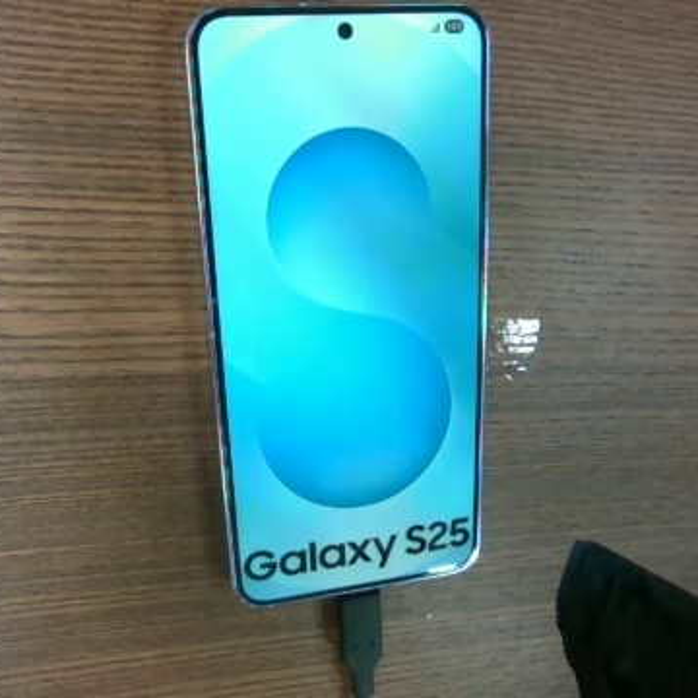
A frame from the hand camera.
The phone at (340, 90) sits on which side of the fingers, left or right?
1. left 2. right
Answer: 2. right
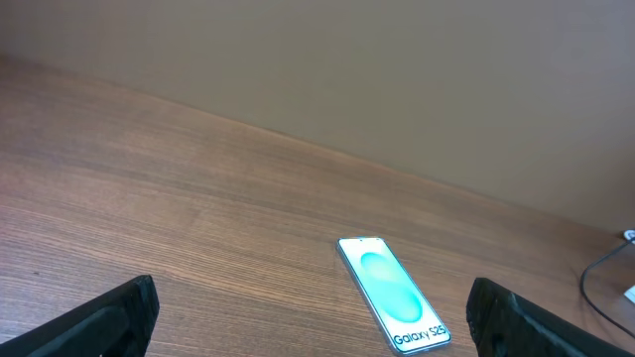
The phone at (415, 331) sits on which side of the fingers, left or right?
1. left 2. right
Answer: 2. right
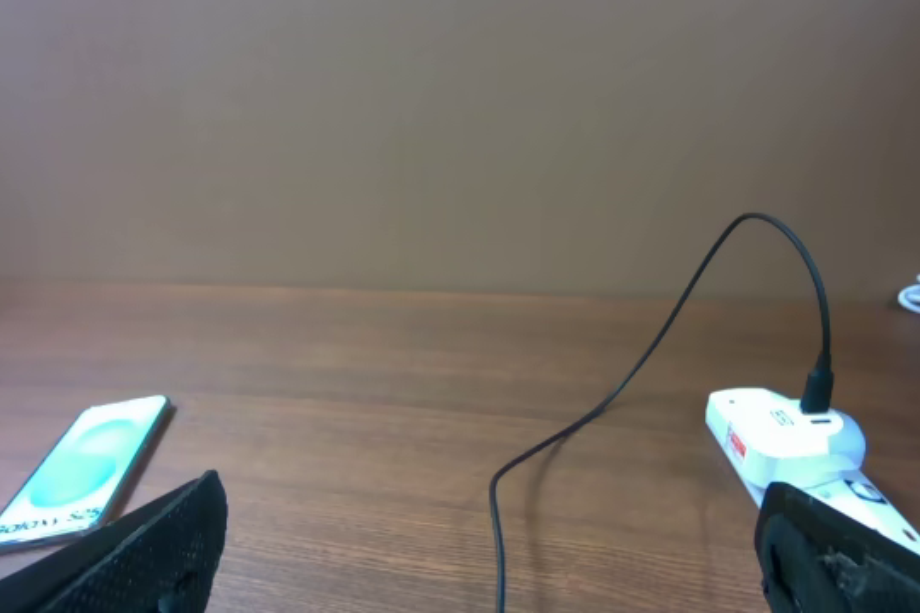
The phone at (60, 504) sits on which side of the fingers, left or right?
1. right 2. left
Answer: 2. left
